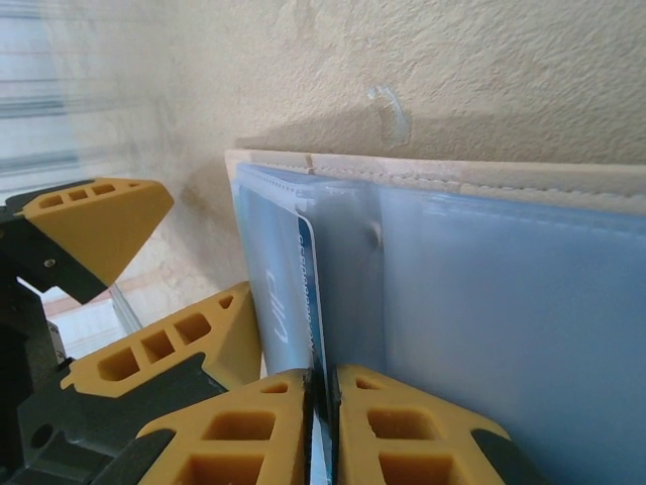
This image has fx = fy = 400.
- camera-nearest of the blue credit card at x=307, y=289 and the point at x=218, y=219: The blue credit card at x=307, y=289
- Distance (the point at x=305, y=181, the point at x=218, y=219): 4 inches
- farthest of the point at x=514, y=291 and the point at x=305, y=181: The point at x=305, y=181
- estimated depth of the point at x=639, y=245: 2 inches
